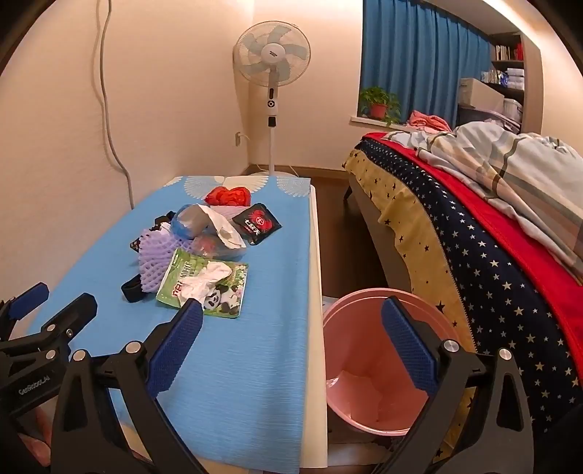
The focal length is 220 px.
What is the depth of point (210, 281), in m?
0.279
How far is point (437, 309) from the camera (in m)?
0.315
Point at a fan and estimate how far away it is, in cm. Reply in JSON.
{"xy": [272, 53], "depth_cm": 90.1}
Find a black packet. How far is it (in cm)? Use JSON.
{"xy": [255, 222], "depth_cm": 42.2}
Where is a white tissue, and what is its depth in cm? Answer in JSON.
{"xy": [197, 287], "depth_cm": 27.0}
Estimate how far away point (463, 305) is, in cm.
26.6
